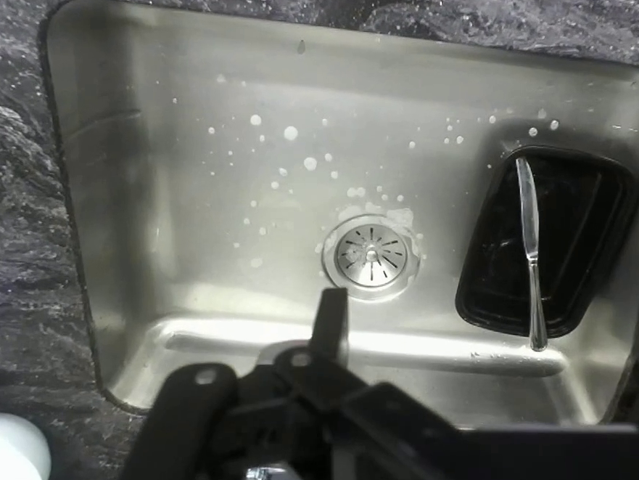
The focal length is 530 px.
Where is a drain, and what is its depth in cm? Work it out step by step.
Location: (370, 260)
Edges: (327, 271), (412, 245)
Size in pixels = √((412 − 327)² + (271 − 245)²) = 89 px
Real size ≈ 10.8 cm
Distance = focal length × real size / size in pixels = 530 × 10.8 / 89 = 64.3 cm
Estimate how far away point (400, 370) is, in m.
0.675
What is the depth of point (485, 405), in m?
0.639
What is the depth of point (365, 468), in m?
0.098
